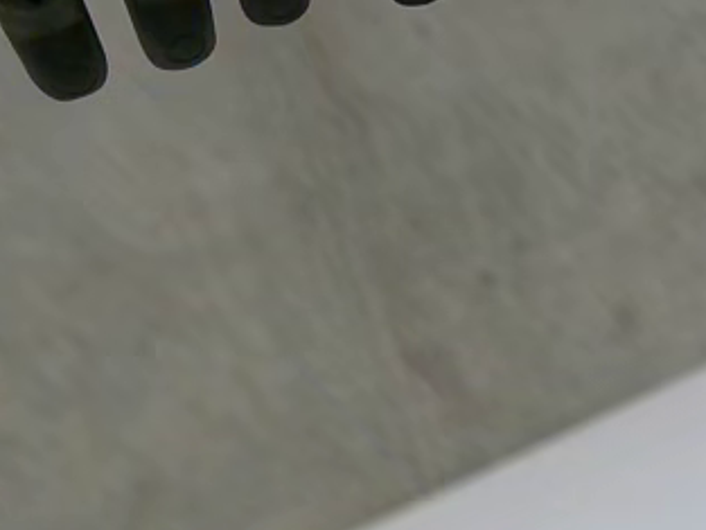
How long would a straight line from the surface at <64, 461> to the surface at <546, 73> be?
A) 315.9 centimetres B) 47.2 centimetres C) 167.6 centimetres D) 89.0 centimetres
B) 47.2 centimetres

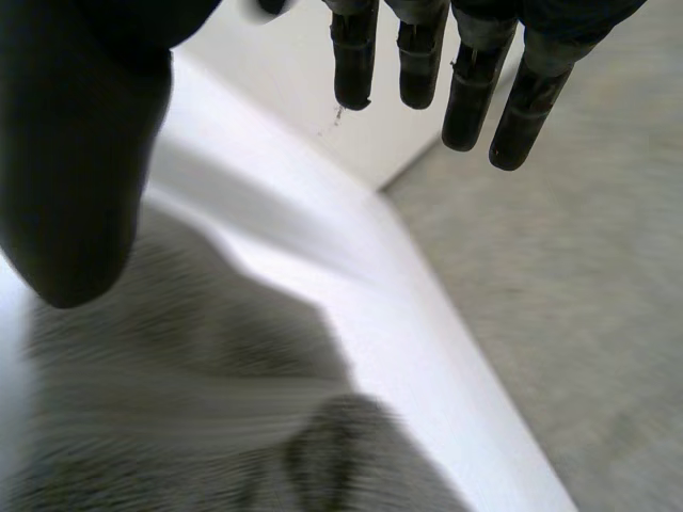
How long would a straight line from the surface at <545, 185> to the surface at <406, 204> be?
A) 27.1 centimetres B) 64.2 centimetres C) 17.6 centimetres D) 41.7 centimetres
A) 27.1 centimetres

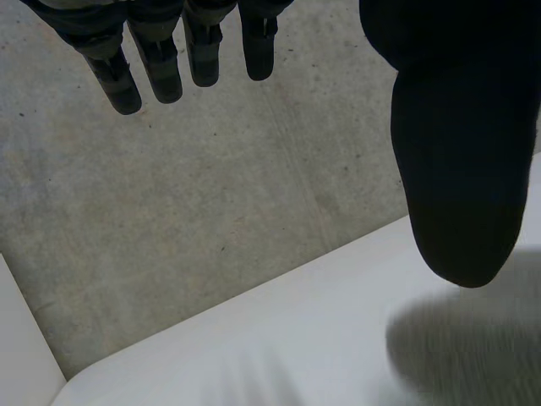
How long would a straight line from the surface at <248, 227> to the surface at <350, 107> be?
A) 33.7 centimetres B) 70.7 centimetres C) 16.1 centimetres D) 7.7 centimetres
A) 33.7 centimetres

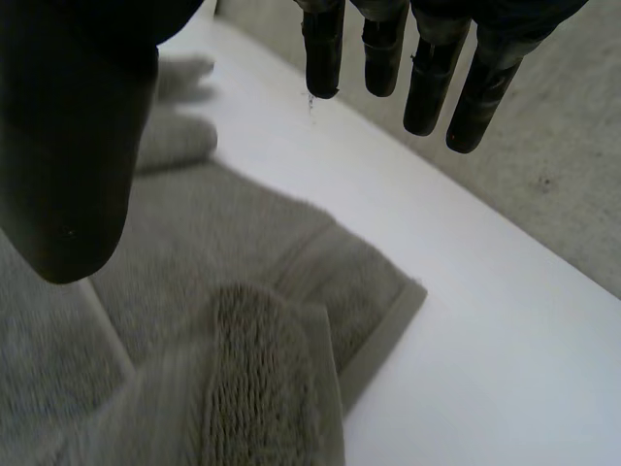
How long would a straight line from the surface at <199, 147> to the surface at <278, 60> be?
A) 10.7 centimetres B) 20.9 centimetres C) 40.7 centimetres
C) 40.7 centimetres

